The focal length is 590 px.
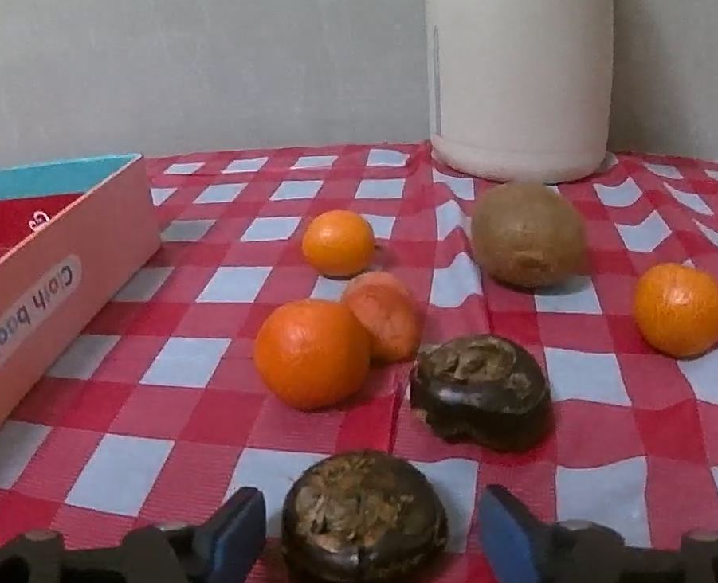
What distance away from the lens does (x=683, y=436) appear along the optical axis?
6.61 inches

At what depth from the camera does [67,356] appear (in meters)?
0.240

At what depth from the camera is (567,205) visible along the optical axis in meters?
0.249

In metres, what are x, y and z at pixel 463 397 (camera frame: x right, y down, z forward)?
(0.030, 0.030, 0.166)

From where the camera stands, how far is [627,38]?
0.423m

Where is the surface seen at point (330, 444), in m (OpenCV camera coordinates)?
(-0.009, 0.048, 0.185)

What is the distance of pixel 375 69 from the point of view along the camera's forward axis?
477 millimetres

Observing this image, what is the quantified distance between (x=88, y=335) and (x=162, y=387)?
6.4 centimetres

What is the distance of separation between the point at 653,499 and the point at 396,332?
0.105 metres

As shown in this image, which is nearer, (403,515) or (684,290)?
(403,515)

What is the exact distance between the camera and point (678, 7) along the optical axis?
1.308 ft

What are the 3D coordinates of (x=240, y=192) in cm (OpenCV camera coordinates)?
(-8.0, -6.8, 39.3)

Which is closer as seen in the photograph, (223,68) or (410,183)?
(410,183)

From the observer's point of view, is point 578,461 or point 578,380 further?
point 578,380

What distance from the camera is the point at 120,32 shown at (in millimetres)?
488

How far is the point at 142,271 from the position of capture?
305 millimetres

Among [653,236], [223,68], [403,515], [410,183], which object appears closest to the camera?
[403,515]

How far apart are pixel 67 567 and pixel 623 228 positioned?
30.8cm

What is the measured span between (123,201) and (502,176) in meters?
0.229

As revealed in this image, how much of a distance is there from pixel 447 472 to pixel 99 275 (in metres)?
0.190

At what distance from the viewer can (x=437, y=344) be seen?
0.739 ft

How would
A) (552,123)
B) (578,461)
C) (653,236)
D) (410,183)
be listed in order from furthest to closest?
1. (410,183)
2. (552,123)
3. (653,236)
4. (578,461)

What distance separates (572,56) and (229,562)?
0.336 m
